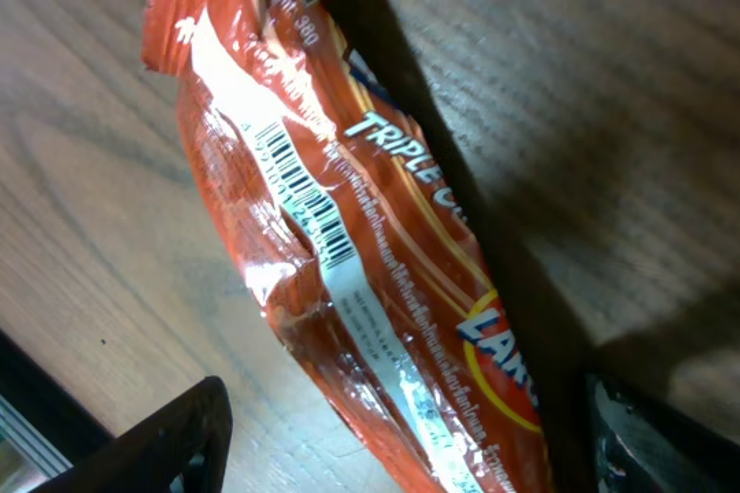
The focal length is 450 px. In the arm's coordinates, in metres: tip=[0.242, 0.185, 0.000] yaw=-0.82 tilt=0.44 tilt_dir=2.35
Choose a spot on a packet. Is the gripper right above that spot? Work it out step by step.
Packet: pixel (337, 214)
Spot straight below the gripper: (395, 407)
Offset right in the picture ≈ -0.012 m
Offset up in the picture ≈ 0.041 m
Picture right, in the arm's axes = (cos(yaw), sin(yaw)) = (cos(-0.82), sin(-0.82)) = (0.682, -0.731)
Picture up, in the arm's axes = (-sin(yaw), cos(yaw)) = (0.731, 0.682)
Move = offset right × picture right + offset up × picture up = -0.012 × (0.682, -0.731) + 0.041 × (0.731, 0.682) = (0.022, 0.037) m
New position = tip + move = (0.242, 0.185) + (0.022, 0.037) = (0.264, 0.222) m
Distance to move = √(0.022² + 0.037²) = 0.043 m
Lined up (within 0.02 m)? 0.043 ≥ 0.02, so no
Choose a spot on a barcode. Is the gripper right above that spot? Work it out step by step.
Barcode: pixel (310, 206)
Spot straight below the gripper: (395, 407)
Offset right in the picture ≈ -0.018 m
Offset up in the picture ≈ 0.043 m
Picture right, in the arm's axes = (cos(yaw), sin(yaw)) = (cos(-0.82), sin(-0.82)) = (0.682, -0.731)
Picture up, in the arm's axes = (-sin(yaw), cos(yaw)) = (0.731, 0.682)
Move = offset right × picture right + offset up × picture up = -0.018 × (0.682, -0.731) + 0.043 × (0.731, 0.682) = (0.019, 0.042) m
New position = tip + move = (0.242, 0.185) + (0.019, 0.042) = (0.261, 0.227) m
Distance to move = √(0.019² + 0.042²) = 0.046 m
Lined up (within 0.02 m)? 0.046 ≥ 0.02, so no
